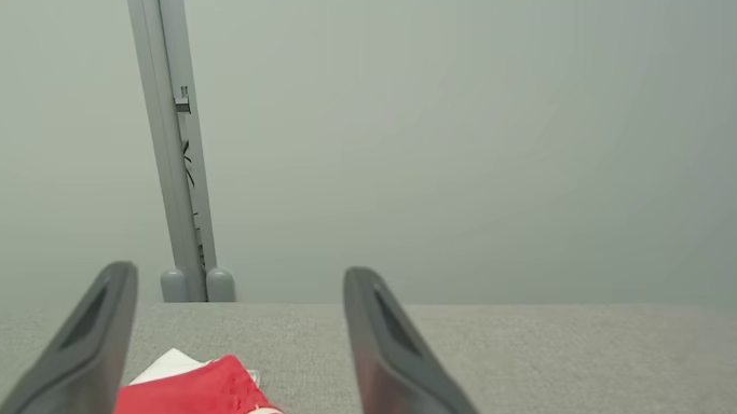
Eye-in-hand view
(1) The point at (x=662, y=412) or the point at (x=681, y=136), which one's closer?
Solution: the point at (x=662, y=412)
(2) what is distance of the point at (x=734, y=151) to the camera
Solution: 27.8 inches
(3) Roughly how far is the point at (x=681, y=136) from the point at (x=180, y=33) in the actual scene?
Solution: 23.5 inches
(4) how about the point at (x=643, y=5), is it farther than 11 inches from the camera
Reply YES or NO.
Solution: YES
(5) The point at (x=662, y=412) from the point at (x=612, y=26), distance?
Solution: 18.0 inches
(6) What's the depth of the point at (x=3, y=23) in this frame?
Solution: 23.6 inches
(7) Estimate the distance between the camera and the point at (x=612, y=26).
Solution: 25.6 inches
